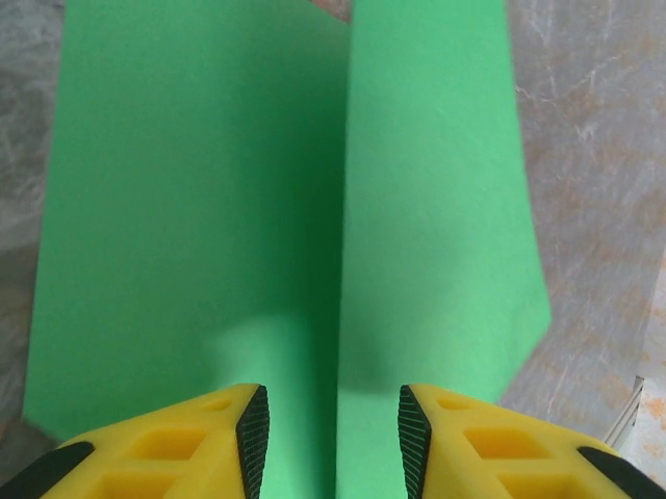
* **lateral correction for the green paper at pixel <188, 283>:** 3.2 cm to the left
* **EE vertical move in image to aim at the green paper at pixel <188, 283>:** Up
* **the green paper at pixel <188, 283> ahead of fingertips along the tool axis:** 0.7 cm
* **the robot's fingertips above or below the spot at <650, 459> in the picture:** Above
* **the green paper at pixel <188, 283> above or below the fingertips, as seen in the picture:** Above
